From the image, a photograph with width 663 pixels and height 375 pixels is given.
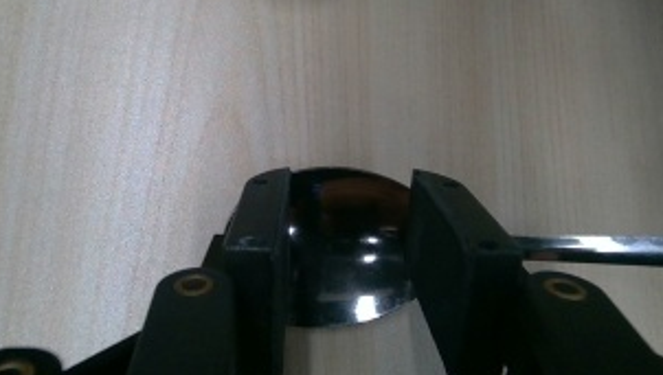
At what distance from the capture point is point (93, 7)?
0.115 m

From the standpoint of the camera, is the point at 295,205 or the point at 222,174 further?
the point at 222,174

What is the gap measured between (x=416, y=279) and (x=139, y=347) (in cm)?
5.2

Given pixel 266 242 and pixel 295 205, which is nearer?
pixel 266 242

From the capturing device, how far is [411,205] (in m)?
0.093

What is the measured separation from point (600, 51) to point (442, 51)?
1.86 inches

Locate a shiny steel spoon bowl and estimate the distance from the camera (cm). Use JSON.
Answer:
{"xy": [347, 240], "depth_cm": 9.3}

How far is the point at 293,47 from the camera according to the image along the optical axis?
123 mm

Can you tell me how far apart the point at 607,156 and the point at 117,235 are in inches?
5.08

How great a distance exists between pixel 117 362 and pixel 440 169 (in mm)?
89

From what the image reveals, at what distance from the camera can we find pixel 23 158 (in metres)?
0.107

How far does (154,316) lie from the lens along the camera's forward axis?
0.197ft

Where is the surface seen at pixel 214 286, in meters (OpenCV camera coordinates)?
(-0.017, 0.014, 0.067)

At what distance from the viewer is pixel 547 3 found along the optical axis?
138 mm

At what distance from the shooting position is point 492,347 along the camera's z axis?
0.243ft

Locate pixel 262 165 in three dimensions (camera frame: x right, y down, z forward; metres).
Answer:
(-0.017, -0.005, 0.117)

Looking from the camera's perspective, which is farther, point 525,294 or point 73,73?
point 73,73

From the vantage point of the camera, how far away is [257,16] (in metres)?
0.122
